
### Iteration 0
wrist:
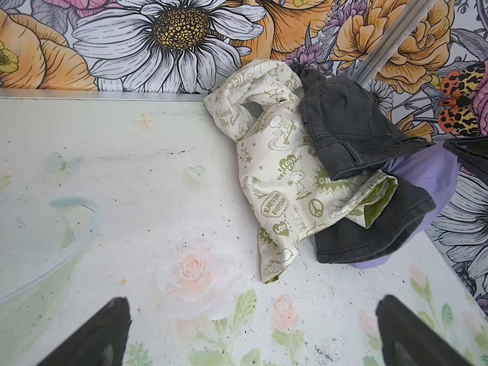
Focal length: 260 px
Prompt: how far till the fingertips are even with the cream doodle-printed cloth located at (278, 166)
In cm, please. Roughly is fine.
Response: It's 33 centimeters.


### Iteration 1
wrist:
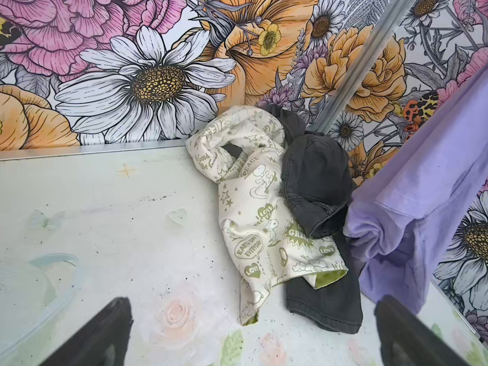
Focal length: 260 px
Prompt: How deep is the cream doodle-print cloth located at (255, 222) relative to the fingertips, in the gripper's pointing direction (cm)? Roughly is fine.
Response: 31 centimeters along the approach axis.

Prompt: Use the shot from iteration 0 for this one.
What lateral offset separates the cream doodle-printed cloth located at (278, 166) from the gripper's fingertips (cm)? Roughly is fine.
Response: It comes to 5 centimeters to the right.

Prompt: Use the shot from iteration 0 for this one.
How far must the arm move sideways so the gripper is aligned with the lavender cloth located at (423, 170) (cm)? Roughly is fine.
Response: That's 25 centimeters to the right.

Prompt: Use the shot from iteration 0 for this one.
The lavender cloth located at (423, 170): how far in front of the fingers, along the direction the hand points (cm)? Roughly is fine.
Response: Around 27 centimeters forward.

